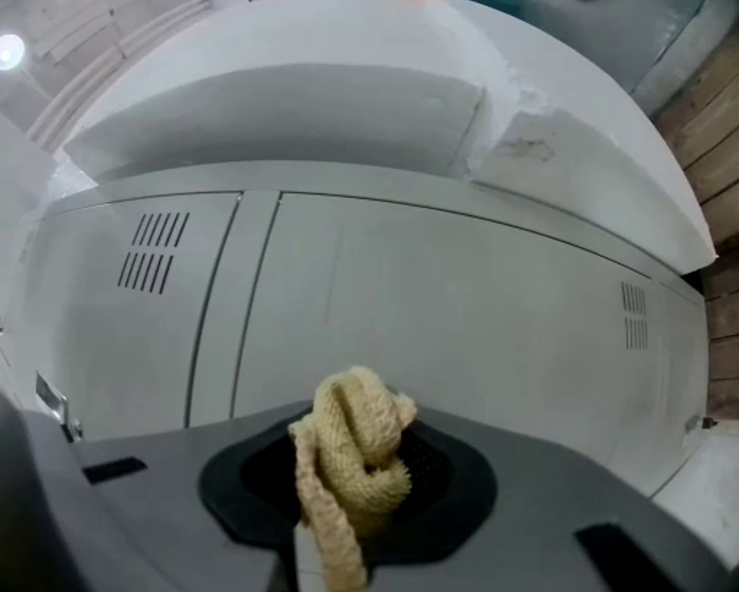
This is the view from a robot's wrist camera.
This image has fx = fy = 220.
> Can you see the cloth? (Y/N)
Y.
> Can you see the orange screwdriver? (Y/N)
N.
